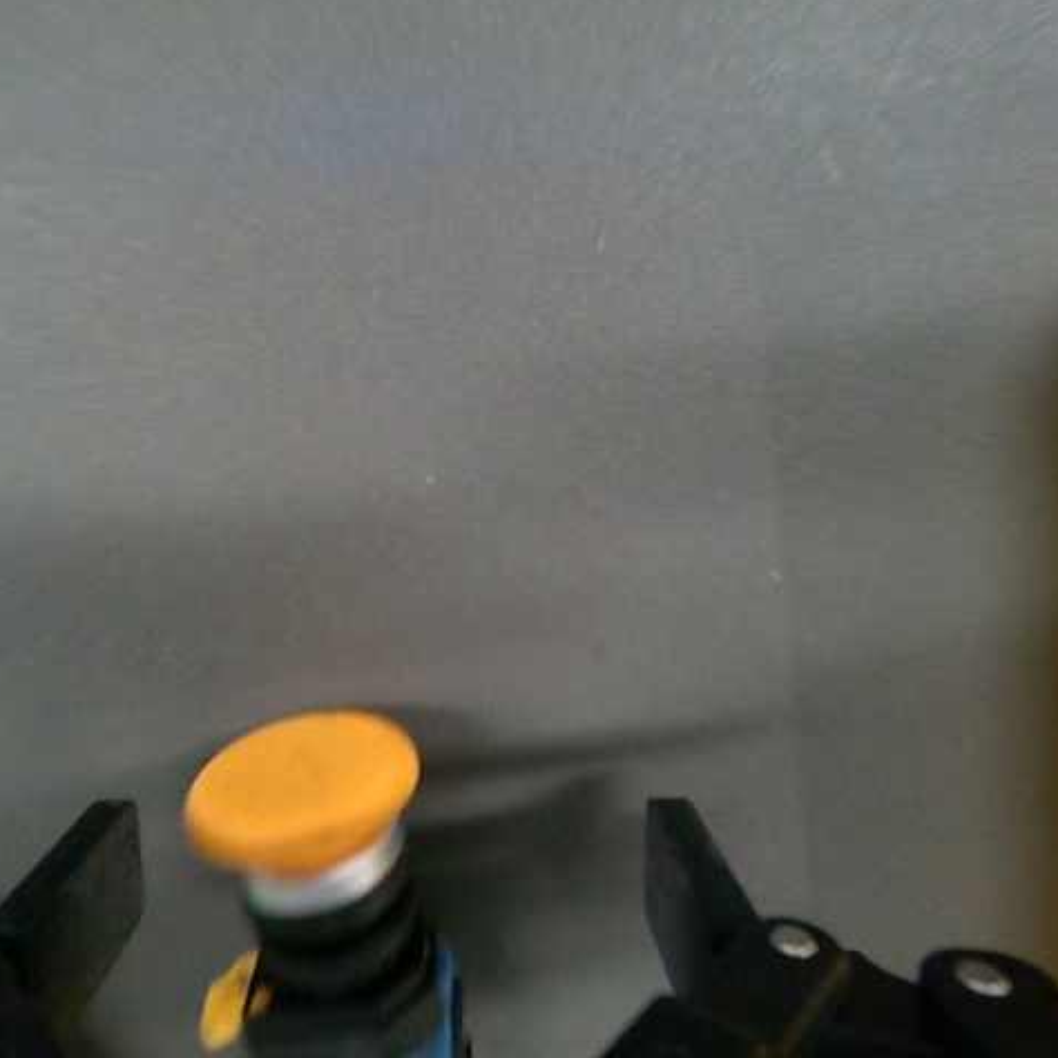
Question: teleop here, will the yellow button at pixel (309, 789) fit between the pads at 0.095 metres open?
A) Yes B) No
Answer: A) Yes

Question: Find the depth of the yellow button at pixel (309, 789).
A) 0.07 metres B) 0.30 metres C) 0.60 metres D) 0.15 metres
Answer: D) 0.15 metres

